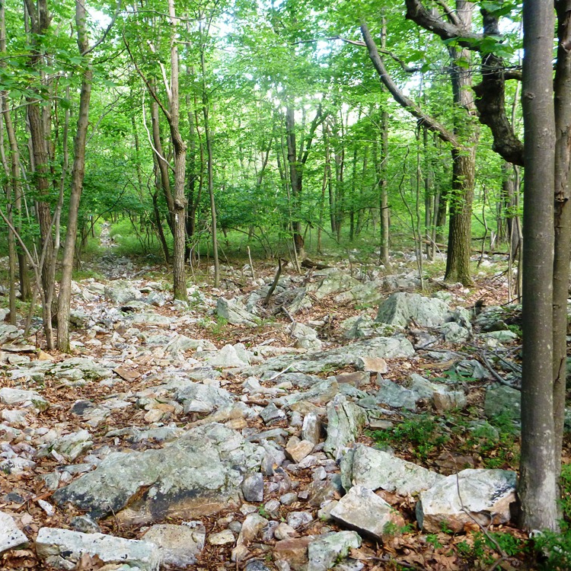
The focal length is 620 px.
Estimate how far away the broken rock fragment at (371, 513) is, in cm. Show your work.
Endpoints: (341, 497), (393, 536)
True size ≈ 33.0 cm
Size in the image = √((393 - 341)² + (536 - 497)²) = 65 px
Distance = focal length · true size / size in the image = 620 · 33.0 / 65 = 314.8 cm
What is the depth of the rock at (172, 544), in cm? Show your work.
Endpoints: (140, 538), (205, 538)
True size ≈ 30.2 cm
Size in the image = 205 - 140 = 65 px
Distance = focal length · true size / size in the image = 620 · 30.2 / 65 = 288.1 cm
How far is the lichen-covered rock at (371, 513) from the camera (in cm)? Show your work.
Endpoints: (341, 497), (393, 535)
True size ≈ 32.8 cm
Size in the image = √((393 - 341)² + (535 - 497)²) = 64 px
Distance = focal length · true size / size in the image = 620 · 32.8 / 64 = 317.8 cm
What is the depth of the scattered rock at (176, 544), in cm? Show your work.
Endpoints: (140, 538), (205, 538)
True size ≈ 30.3 cm
Size in the image = 205 - 140 = 65 px
Distance = focal length · true size / size in the image = 620 · 30.3 / 65 = 289.0 cm
